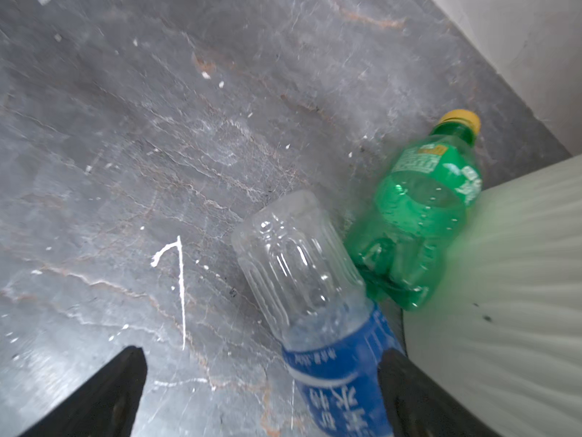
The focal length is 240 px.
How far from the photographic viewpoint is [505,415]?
137mm

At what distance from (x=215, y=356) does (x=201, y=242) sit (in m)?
0.072

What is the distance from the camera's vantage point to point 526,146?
299 millimetres

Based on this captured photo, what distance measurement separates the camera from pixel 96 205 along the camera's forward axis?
0.496 ft

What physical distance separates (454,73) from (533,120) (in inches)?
4.27

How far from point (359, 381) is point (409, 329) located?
3.80 inches

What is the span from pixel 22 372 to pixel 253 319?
0.138 m

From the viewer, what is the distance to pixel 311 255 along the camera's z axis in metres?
0.129

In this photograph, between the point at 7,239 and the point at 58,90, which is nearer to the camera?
the point at 7,239

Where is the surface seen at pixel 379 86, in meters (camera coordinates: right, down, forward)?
(0.083, -0.120, 0.250)

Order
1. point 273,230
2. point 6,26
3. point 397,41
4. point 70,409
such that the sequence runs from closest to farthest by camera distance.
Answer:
point 70,409, point 273,230, point 6,26, point 397,41

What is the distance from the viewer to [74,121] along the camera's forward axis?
15.6cm

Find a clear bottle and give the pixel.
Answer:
(302,272)

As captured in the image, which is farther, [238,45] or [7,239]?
[238,45]

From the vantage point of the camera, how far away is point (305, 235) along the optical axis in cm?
13.1

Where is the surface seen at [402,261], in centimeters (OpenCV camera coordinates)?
(6.4, 2.4, 15.3)

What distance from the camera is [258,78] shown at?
209mm

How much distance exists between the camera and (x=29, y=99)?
14.9cm
